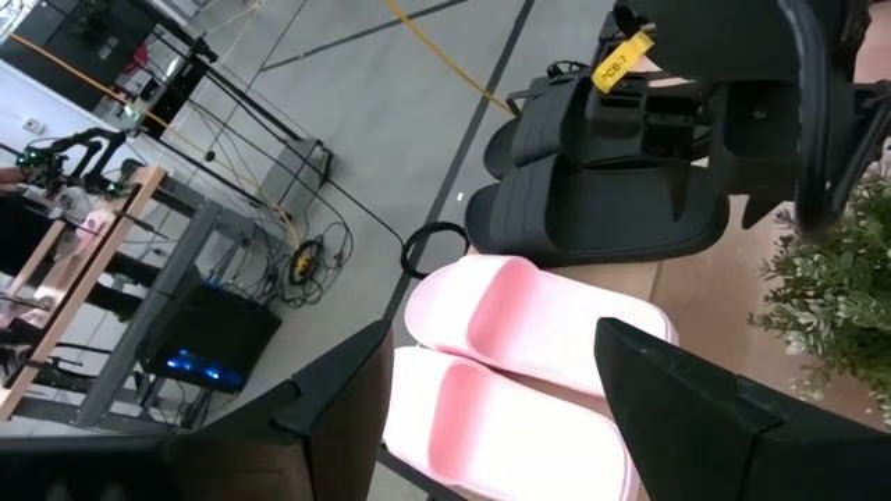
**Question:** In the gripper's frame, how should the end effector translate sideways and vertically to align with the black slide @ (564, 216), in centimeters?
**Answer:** 9.2 right, then 5.0 down

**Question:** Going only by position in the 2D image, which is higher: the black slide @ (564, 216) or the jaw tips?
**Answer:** the black slide @ (564, 216)

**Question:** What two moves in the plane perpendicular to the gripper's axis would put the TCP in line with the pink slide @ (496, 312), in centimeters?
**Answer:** 2.8 right, then 11.8 down

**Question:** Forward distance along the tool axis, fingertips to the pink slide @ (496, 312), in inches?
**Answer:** 9.5

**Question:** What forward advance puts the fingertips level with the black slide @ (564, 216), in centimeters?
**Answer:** 29.6

